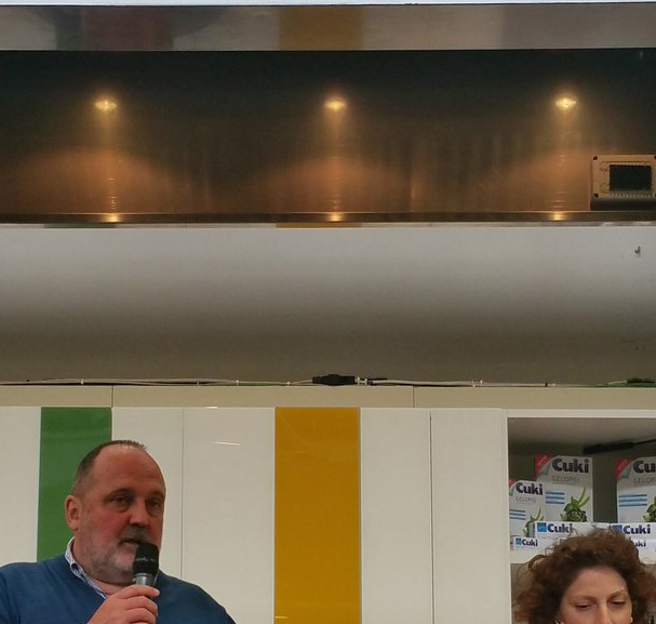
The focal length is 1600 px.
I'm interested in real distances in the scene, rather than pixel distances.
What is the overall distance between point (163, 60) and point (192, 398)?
160 cm

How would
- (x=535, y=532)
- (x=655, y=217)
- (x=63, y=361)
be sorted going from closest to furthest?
(x=655, y=217) → (x=535, y=532) → (x=63, y=361)

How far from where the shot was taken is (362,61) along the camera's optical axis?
8.50ft

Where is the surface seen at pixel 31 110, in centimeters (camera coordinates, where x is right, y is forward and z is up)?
(-48, 261, 33)

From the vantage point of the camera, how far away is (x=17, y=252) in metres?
4.95

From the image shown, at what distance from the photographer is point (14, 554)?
393 centimetres

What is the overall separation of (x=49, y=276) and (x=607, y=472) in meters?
1.80

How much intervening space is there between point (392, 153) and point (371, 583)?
1.60 m

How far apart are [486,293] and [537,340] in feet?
0.70

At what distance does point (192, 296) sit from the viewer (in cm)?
497

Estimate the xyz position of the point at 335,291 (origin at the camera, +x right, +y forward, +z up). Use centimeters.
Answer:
(2, 498, 6)

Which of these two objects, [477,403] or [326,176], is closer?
[326,176]

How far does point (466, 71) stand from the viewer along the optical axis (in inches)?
103

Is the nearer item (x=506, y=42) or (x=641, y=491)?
(x=506, y=42)

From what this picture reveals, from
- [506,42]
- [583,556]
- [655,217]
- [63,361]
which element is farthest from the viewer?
[63,361]

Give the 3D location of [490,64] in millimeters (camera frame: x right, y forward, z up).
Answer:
(264, 2597, 403)

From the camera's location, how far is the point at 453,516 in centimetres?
399

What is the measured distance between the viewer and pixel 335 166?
2674 mm

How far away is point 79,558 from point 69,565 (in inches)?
1.1

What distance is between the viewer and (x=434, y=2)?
1873mm

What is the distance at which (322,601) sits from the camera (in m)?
3.95

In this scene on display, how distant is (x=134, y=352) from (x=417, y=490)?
50.5 inches

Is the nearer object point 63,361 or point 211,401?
point 211,401
